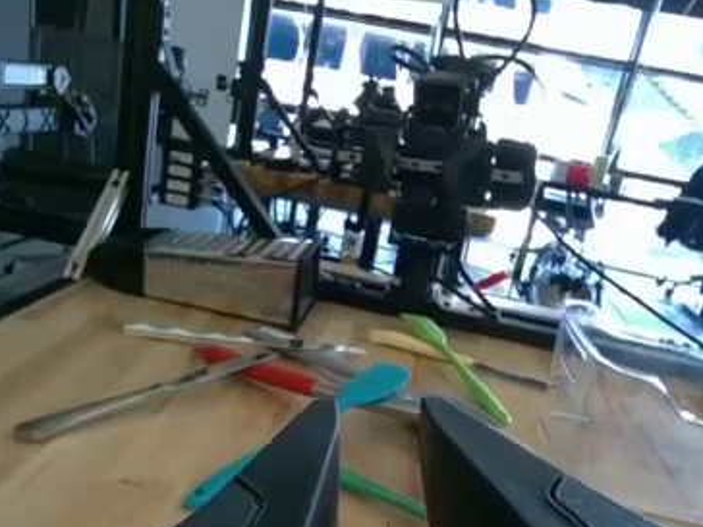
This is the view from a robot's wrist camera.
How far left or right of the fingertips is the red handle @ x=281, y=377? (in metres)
Just about 0.051 m to the left.
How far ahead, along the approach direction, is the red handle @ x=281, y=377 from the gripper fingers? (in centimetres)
About 36.6 cm.
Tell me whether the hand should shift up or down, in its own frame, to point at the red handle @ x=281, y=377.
It's down in the gripper's frame.
